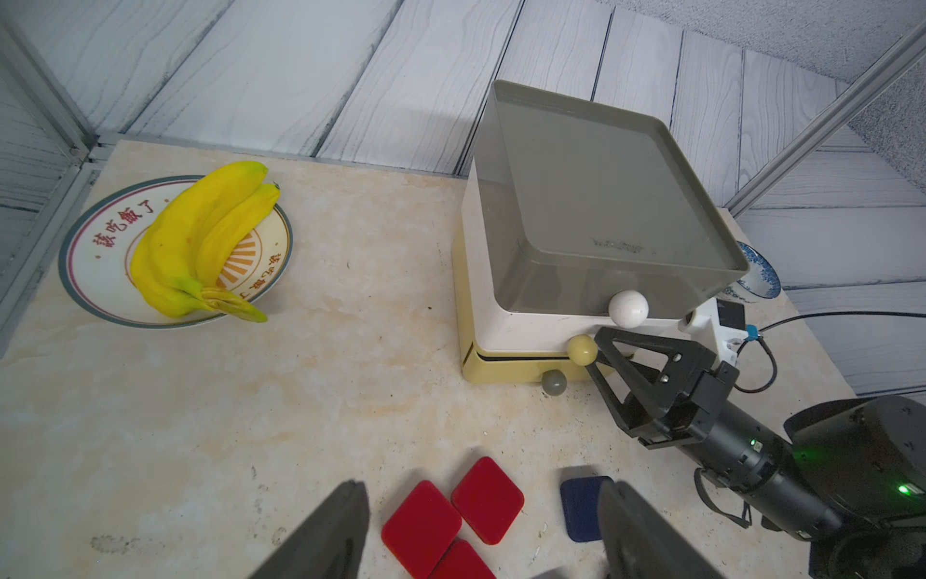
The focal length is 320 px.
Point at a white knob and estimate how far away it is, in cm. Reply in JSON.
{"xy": [628, 308], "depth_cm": 24.9}
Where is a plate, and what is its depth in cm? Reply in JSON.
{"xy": [104, 236], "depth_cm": 33.8}
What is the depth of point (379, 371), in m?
0.358
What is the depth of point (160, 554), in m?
0.247
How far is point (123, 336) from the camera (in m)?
0.309
